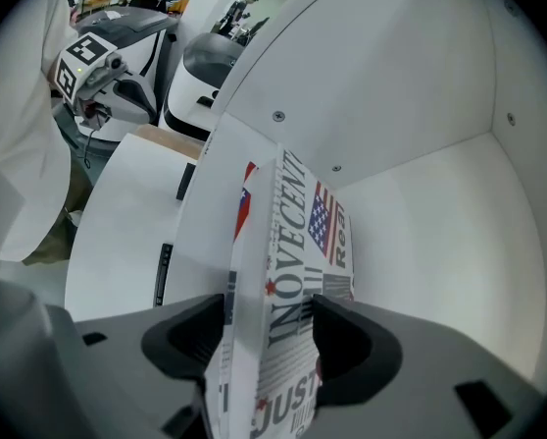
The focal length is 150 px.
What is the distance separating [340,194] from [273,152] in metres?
0.16

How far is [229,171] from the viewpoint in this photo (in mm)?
136

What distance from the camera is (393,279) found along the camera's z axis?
0.16m

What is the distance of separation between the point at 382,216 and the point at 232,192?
0.22m

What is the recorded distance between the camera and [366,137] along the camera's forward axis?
164mm

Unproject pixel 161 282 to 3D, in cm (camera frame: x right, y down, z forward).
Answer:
(-39.4, 21.9, 41.8)

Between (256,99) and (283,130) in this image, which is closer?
(256,99)

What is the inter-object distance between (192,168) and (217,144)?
0.47m

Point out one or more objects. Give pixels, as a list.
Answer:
- book (283, 299)

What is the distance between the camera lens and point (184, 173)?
0.50 meters

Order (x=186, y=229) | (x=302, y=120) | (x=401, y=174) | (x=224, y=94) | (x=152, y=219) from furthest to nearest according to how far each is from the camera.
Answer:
(x=152, y=219) → (x=401, y=174) → (x=302, y=120) → (x=224, y=94) → (x=186, y=229)

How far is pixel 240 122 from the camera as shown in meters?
0.16

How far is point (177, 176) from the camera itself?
559mm

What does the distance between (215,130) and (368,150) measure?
20.2 cm

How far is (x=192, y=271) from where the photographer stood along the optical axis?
0.10 meters

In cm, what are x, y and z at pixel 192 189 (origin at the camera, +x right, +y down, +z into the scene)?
(-6.6, -2.5, 11.1)

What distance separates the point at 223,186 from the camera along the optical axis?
0.423 feet

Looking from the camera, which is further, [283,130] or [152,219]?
[152,219]
